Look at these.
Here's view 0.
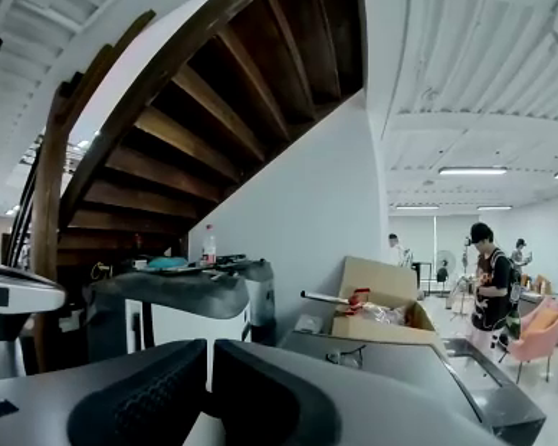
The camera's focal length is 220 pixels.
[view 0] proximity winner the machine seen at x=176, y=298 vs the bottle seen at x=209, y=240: The machine
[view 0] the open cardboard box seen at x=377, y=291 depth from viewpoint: 1.58 metres
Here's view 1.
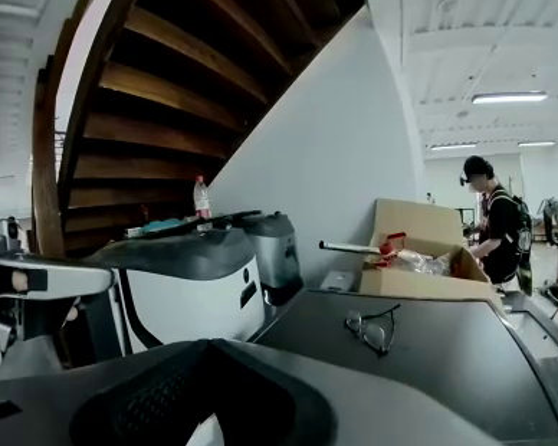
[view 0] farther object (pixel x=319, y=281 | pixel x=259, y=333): Pixel x=319, y=281
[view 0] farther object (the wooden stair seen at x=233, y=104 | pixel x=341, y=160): Pixel x=341, y=160
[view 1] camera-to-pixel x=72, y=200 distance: 0.96 metres
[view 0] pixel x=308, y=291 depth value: 1.83 metres
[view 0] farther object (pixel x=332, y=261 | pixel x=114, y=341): Pixel x=332, y=261
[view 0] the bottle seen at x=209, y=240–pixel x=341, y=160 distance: 1.35 metres
